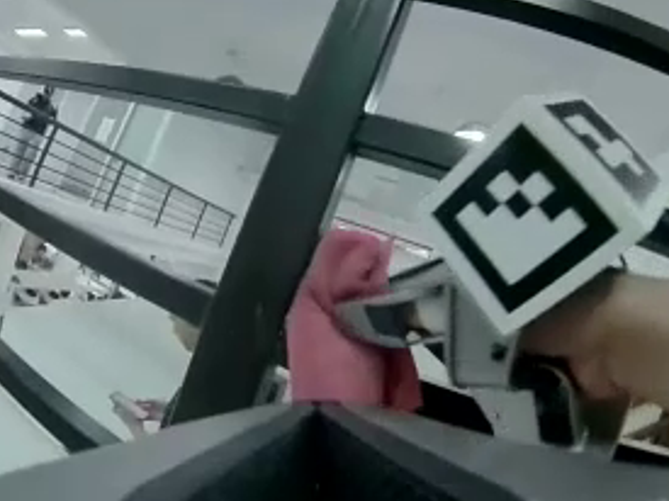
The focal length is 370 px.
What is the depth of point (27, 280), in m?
3.820
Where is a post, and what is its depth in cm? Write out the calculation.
Location: (315, 132)
Edges: (278, 140), (344, 165)
Apparent size = sqrt((344 - 278)^2 + (165 - 140)^2) = 71 px
Real size ≈ 5.2 cm
Depth = focal length * real size / apparent size = 370 * 5.2 / 71 = 27.1 cm
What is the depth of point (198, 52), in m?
4.586
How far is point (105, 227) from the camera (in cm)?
437.3
